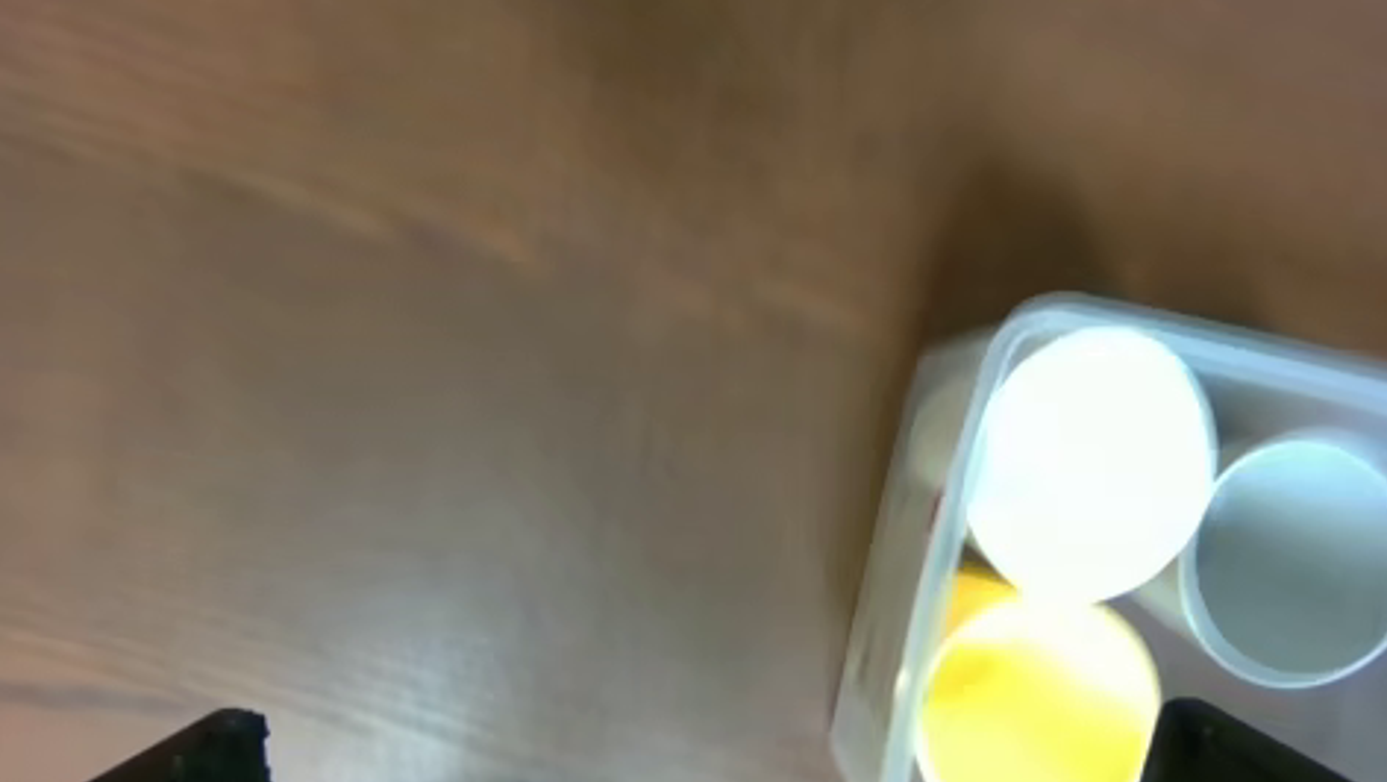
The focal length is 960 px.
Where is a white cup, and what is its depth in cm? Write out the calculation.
Position in the image: (1291, 589)
Edges: (1231, 668), (1382, 451)
Size in the image = sqrt((1382 - 1231)^2 + (668 - 451)^2) = 264 px
True size ≈ 8.2 cm
Depth = focal length * true size / size in the image = 960 * 8.2 / 264 = 29.8 cm
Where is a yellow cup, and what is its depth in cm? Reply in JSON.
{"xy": [1038, 712], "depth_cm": 30.7}
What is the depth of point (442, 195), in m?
0.344
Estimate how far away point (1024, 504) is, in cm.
29.0
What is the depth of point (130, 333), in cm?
33.4
